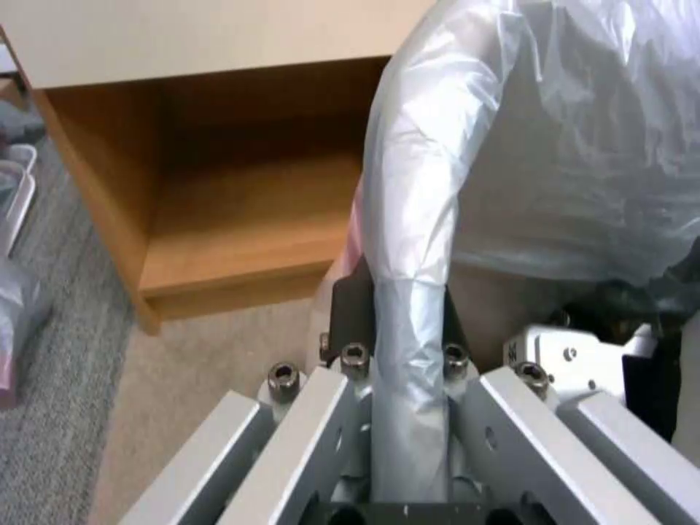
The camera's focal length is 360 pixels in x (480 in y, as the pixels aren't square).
In terms of depth, which comes first from the camera: the spot at pixel (367, 28) or the spot at pixel (72, 403)? Return JSON. -> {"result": "spot at pixel (367, 28)"}
what is distance of the spot at pixel (114, 472) to the camera
Answer in mm. Return JSON. -> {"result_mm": 406}
Is the spot at pixel (62, 370) at less than 1000 mm from the camera? Return JSON. -> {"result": true}
Q: distance between the spot at pixel (64, 385) and the spot at pixel (62, 370) in mm? Return JSON. -> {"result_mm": 19}
Give me the range from the camera to the spot at pixel (213, 104). Answer in mm. Return JSON. -> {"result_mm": 648}
What distance is there between the spot at pixel (72, 403) and the spot at pixel (114, 472) in mm? Return JSON. -> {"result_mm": 103}
